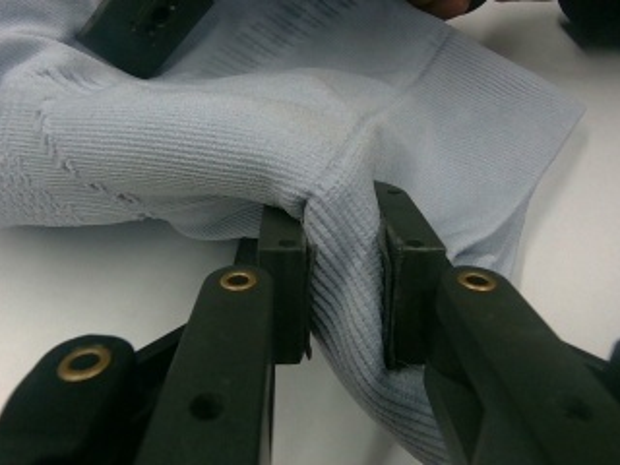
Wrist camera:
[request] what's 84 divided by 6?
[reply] 14
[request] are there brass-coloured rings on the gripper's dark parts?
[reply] yes, there are brass-coloured rings on them.
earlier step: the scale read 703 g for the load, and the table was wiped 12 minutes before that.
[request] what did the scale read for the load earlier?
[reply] 703 g
[request] Give me the range from the camera to the garment at 183,124.
[reply] Estimated at 3.6 inches.
[request] distance from camera to the spot at 295,372?
[reply] Approximately 4.8 inches.
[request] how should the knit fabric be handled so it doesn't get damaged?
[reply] grip gently, don't stretch or snag it
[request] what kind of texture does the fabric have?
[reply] fine ribbed knit
